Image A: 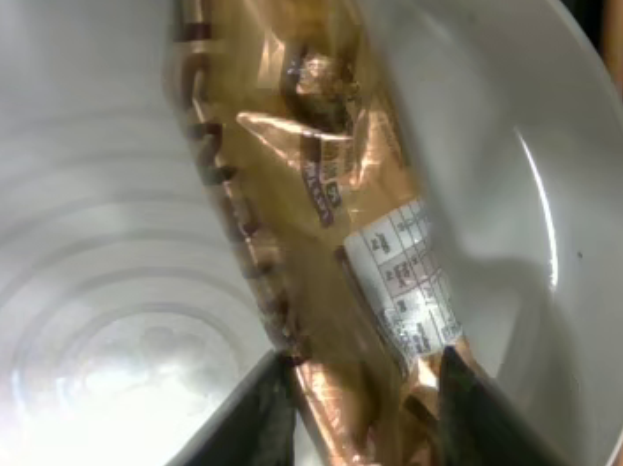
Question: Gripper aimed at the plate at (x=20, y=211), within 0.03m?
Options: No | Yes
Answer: No

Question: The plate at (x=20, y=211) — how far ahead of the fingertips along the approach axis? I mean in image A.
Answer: 0.008m

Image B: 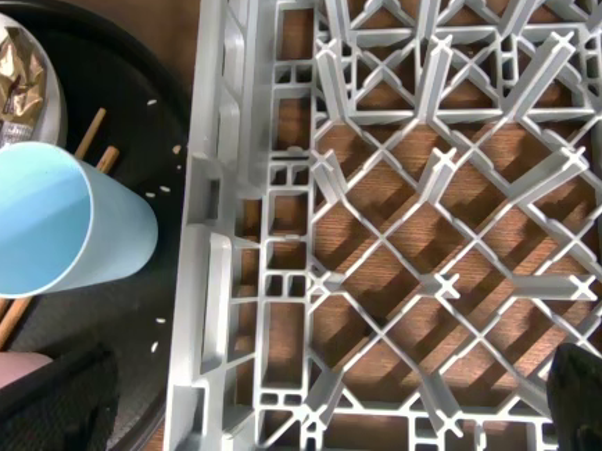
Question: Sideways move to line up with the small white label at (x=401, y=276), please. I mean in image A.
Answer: Right by 0.006m

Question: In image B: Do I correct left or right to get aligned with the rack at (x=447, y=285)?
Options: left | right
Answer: right

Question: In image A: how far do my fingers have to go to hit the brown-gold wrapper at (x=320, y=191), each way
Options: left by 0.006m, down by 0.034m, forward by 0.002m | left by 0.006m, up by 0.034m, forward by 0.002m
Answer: left by 0.006m, up by 0.034m, forward by 0.002m

